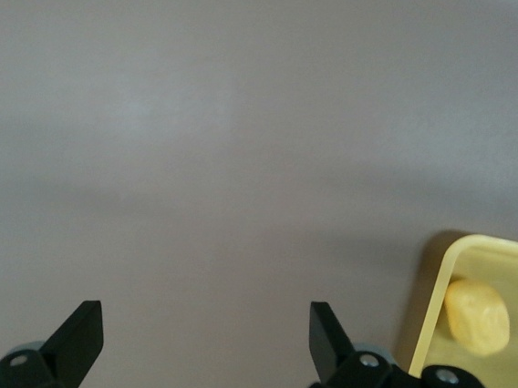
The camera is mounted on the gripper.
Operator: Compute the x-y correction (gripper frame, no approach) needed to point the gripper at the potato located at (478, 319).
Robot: right: 12.1 inches, then down: 4.4 inches
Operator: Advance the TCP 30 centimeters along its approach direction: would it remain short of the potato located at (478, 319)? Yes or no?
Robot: no
